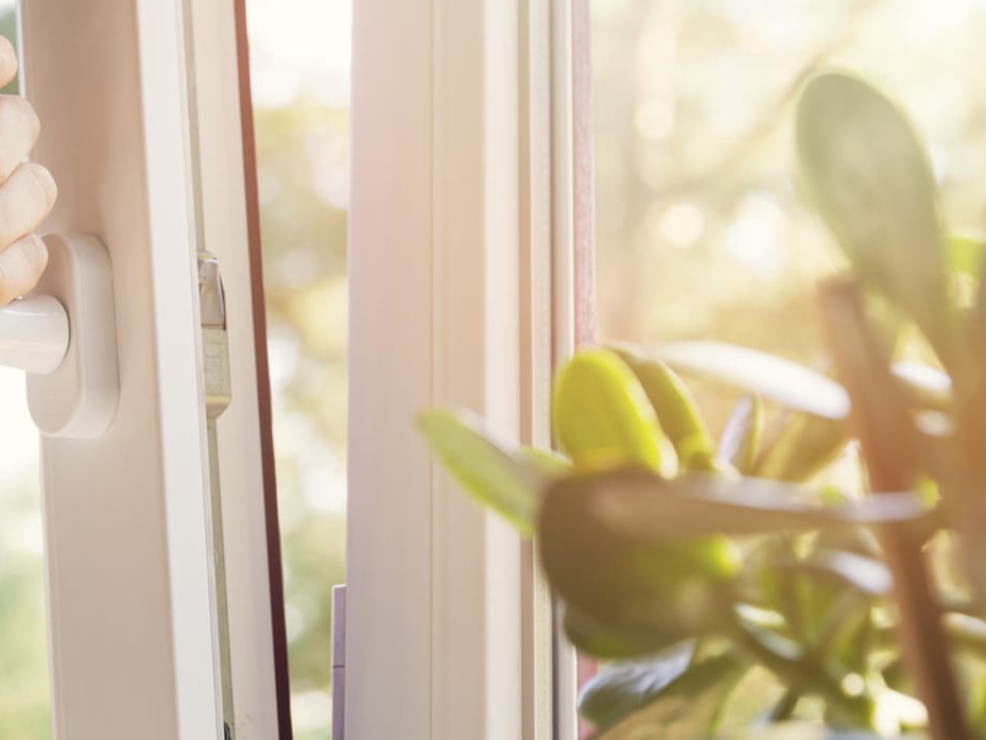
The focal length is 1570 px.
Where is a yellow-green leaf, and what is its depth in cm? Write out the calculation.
Pixel: (875, 194)
Endpoints: (824, 74), (944, 347)
Span in the image = √((944 − 824)² + (347 − 74)²) = 298 px
Actual span ≈ 4.4 cm
Depth = focal length × actual span / span in the image = 1570 × 4.4 / 298 = 23.2 cm
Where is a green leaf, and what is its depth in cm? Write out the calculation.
Pixel: (732, 509)
Endpoints: (569, 496), (932, 509)
Span in the image = √((932 − 569)² + (509 − 496)²) = 363 px
Actual span ≈ 4.9 cm
Depth = focal length × actual span / span in the image = 1570 × 4.9 / 363 = 21.2 cm
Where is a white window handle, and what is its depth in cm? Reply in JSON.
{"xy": [59, 296], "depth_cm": 45.1}
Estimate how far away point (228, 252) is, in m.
0.49
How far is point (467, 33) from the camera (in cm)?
43.4
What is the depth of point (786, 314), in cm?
40.2
